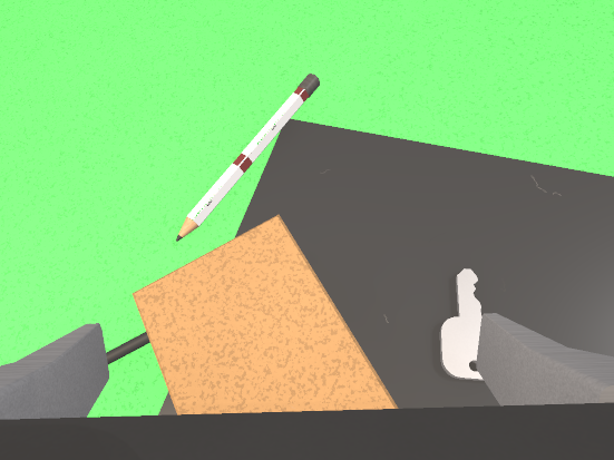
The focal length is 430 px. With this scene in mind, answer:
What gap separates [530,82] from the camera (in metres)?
0.215

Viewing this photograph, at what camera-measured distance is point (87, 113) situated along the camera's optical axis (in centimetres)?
24.0

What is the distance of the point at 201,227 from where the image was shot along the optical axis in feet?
0.649

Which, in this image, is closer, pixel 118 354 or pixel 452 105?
pixel 118 354

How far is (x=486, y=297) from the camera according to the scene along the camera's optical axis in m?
0.168

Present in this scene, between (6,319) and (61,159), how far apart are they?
0.287ft

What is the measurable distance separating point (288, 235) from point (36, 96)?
21.9 centimetres

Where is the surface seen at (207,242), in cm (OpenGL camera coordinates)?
(-4.6, -0.6, -19.4)

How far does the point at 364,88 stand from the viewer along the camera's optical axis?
22.5 cm

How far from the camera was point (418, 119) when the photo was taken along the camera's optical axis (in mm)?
212

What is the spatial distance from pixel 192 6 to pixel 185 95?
0.247 feet

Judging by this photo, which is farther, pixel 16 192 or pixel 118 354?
pixel 16 192

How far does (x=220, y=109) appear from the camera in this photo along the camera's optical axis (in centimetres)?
23.0

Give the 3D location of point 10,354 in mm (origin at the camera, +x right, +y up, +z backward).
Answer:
(-129, -54, -179)

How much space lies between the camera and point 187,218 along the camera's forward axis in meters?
0.192

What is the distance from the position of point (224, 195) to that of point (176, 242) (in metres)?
0.031
